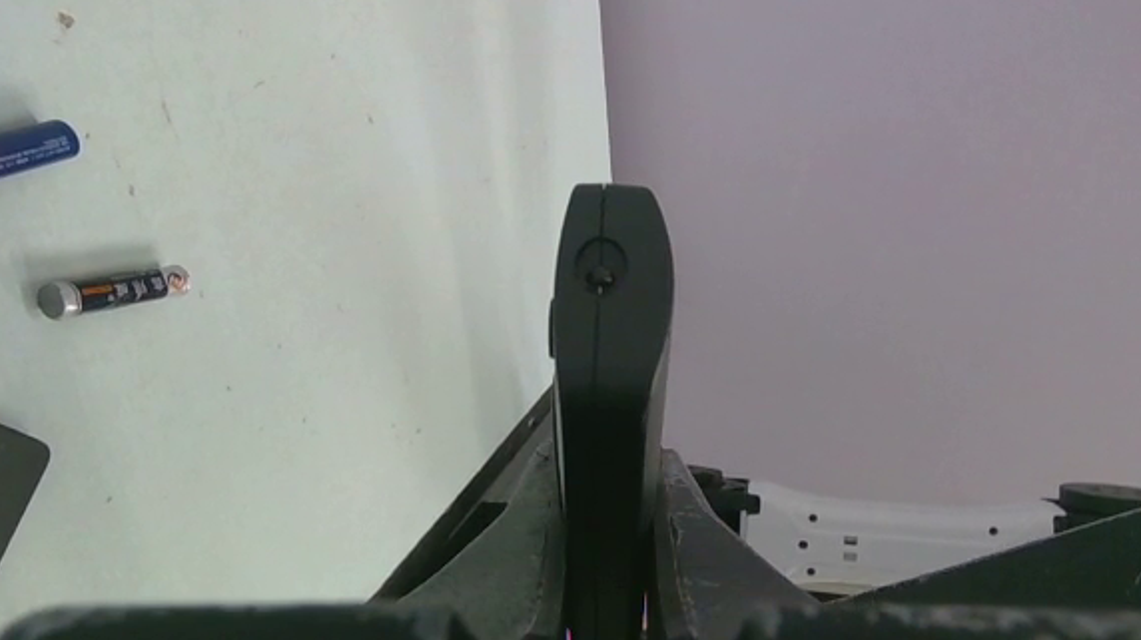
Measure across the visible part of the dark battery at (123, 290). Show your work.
Physical span ≈ 4.1 cm
Endpoints: (38, 302), (188, 282)
Span in the image = √((188 - 38)² + (302 - 282)²) = 151 px
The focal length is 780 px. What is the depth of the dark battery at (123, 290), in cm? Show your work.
Depth = focal length · physical span / span in the image = 780 · 4.1 / 151 = 21.2 cm
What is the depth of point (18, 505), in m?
0.194
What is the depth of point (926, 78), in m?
0.677
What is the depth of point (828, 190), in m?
0.737
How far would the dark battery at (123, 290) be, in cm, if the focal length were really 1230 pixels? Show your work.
Depth = focal length · physical span / span in the image = 1230 · 4.1 / 151 = 33.4 cm
